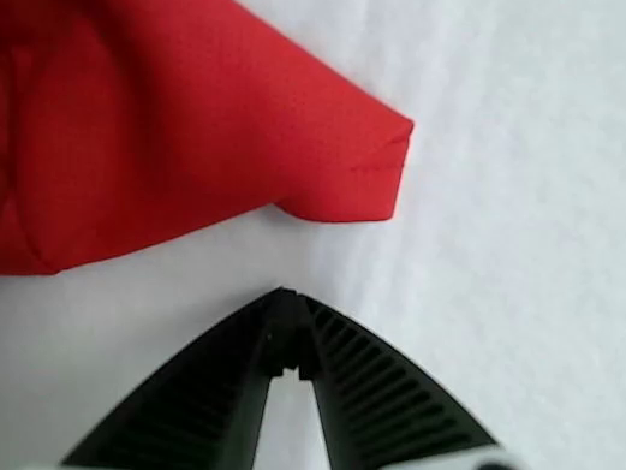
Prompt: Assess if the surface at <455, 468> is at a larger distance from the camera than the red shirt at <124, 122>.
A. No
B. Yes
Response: A.

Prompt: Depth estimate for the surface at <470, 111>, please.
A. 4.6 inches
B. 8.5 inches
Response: A.

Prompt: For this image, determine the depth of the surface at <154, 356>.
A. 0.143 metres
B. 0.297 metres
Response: A.

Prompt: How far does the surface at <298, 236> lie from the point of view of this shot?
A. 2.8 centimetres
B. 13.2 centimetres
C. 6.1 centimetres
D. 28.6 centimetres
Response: B.

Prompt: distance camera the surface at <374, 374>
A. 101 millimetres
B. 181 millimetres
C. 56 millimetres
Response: A.

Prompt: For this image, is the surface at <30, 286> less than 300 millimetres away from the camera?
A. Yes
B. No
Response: A.

